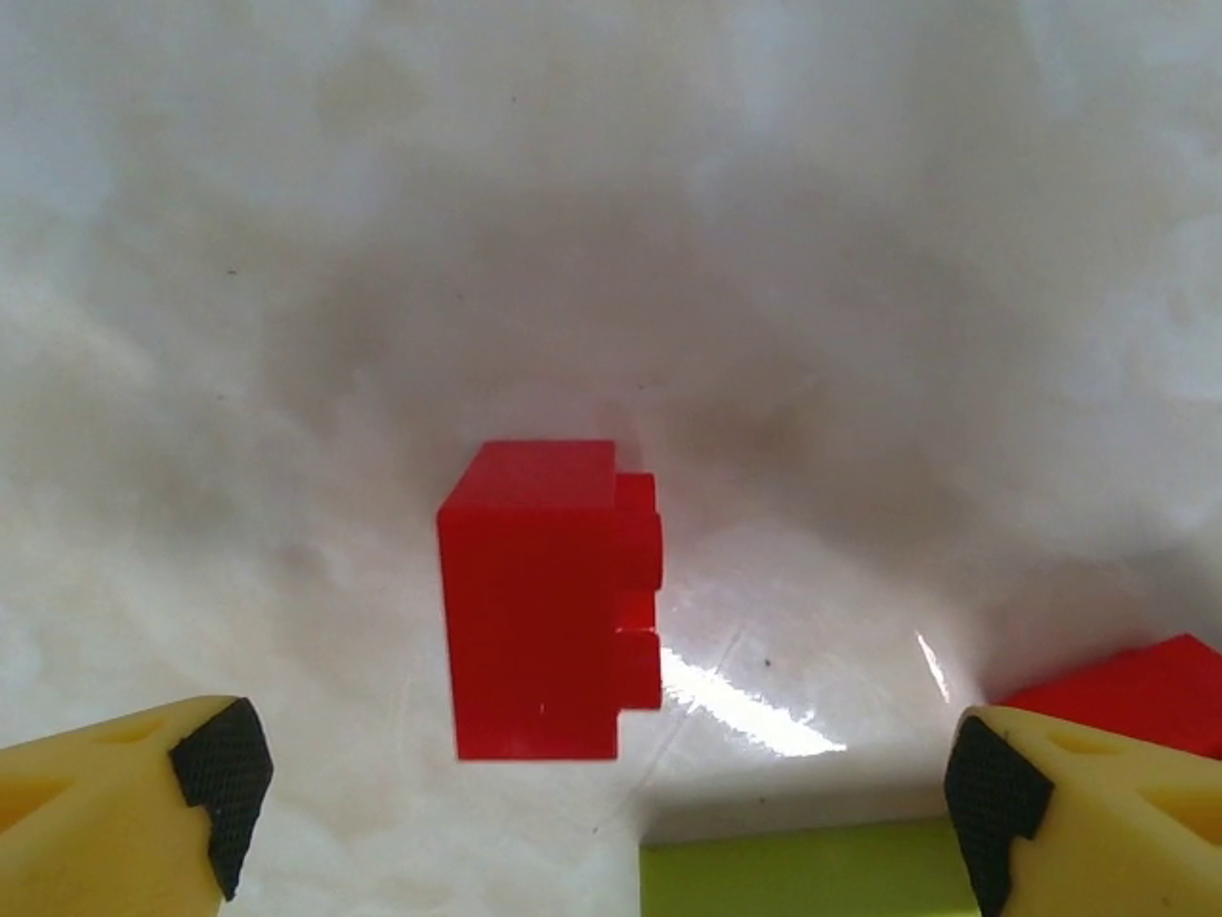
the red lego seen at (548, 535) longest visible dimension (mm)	41
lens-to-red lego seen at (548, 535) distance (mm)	84
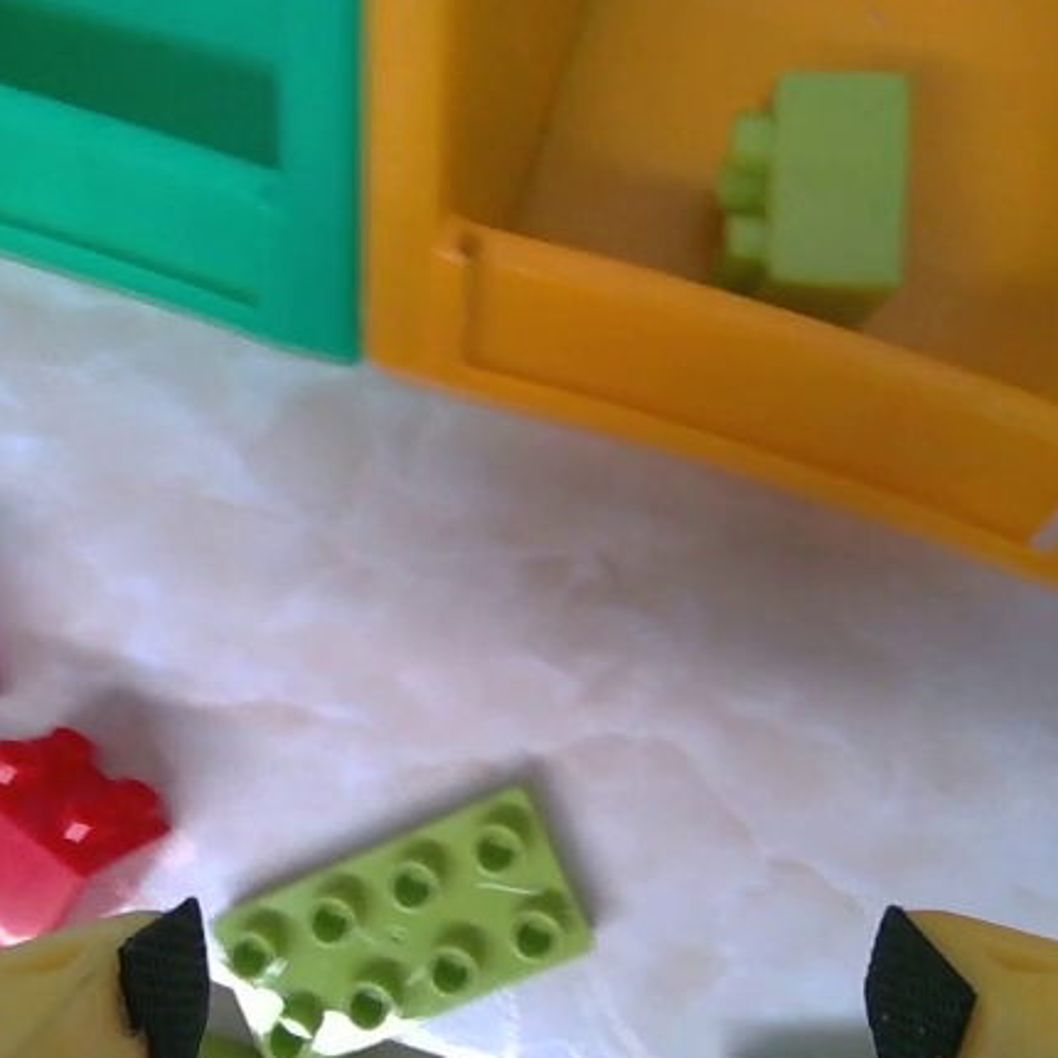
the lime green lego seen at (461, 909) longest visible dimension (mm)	63
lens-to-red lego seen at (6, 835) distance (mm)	155
